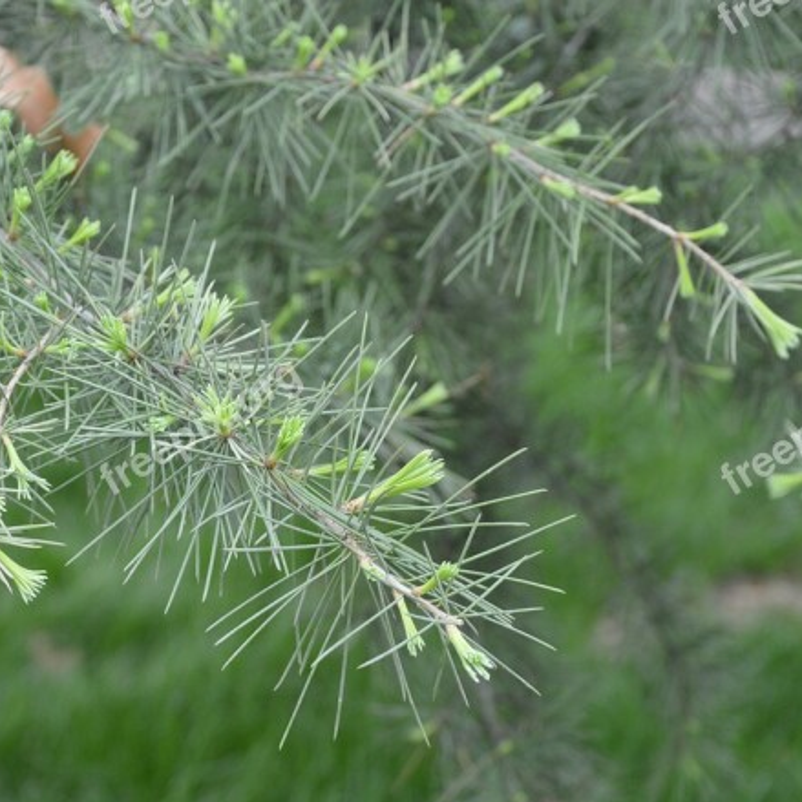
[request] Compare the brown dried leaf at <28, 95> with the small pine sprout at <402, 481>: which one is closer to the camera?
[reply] the small pine sprout
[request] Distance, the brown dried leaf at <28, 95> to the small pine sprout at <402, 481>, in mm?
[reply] 156 mm
